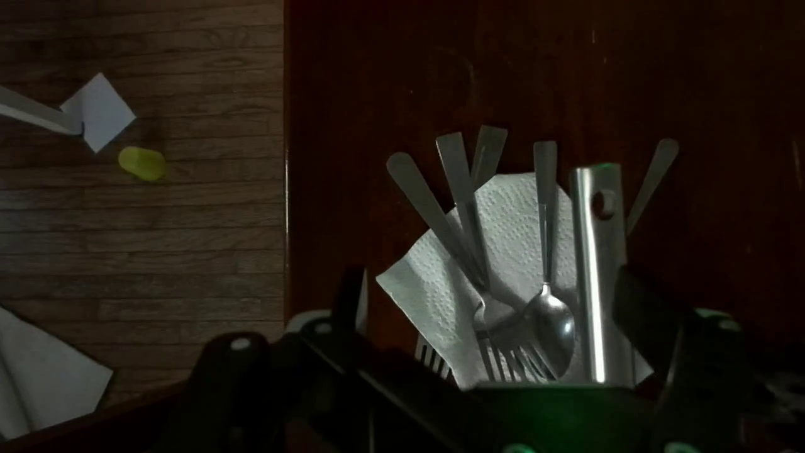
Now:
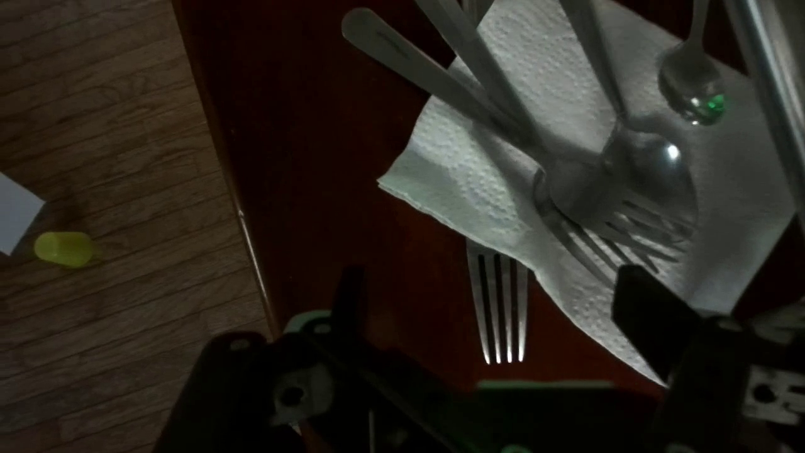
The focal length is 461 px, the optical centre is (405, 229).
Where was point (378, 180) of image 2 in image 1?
[376, 277]
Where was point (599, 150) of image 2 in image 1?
[527, 300]
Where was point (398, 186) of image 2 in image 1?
[388, 284]
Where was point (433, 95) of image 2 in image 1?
[430, 229]
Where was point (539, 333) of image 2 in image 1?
hidden
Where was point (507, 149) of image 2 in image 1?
[466, 280]
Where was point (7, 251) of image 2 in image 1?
[96, 149]
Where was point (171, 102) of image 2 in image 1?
[262, 63]
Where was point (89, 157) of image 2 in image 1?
[182, 90]
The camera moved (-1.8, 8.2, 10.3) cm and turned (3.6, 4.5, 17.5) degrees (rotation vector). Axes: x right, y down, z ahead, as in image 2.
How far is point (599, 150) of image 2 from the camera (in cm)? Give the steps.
Same point in image 1: (527, 300)
Lens distortion: small
Corrected for the turn = (527, 300) rotated by (-3.6, -4.5, -17.5) degrees = (510, 294)
Parallax in y = 294 − 150 = 144 px
Pixels from centre = 294 − 229 = 65 px
Depth = (focal length × move down − pixels from centre × move ahead) ÷ parallax = (461 × 8.2 − 65 × 10.3) ÷ 144 = (3780.2 − 669.5) ÷ 144 = 3110.7 ÷ 144 = 21.6 cm
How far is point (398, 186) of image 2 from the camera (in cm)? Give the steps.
Same point in image 1: (388, 284)
Lens distortion: small
Corrected for the turn = (388, 284) rotated by (-3.6, -4.5, -17.5) degrees = (374, 322)
Parallax in y = 322 − 186 = 136 px
Pixels from centre = 322 − 229 = 93 px
Depth = (focal length × move down − pixels from centre × move ahead) ÷ parallax = (461 × 8.2 − 93 × 10.3) ÷ 136 = (3780.2 − 957.9) ÷ 136 = 2822.3 ÷ 136 = 20.8 cm
